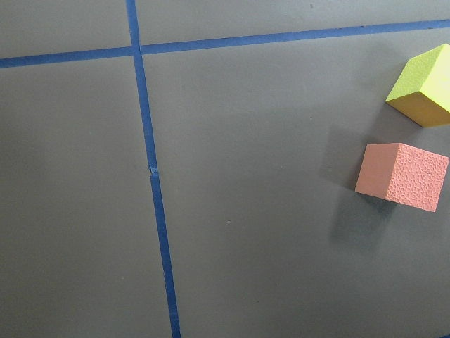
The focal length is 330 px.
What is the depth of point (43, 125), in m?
0.348
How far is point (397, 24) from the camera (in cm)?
39.0
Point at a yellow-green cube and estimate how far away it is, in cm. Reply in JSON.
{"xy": [419, 94], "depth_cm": 34.1}
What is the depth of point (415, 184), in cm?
33.7
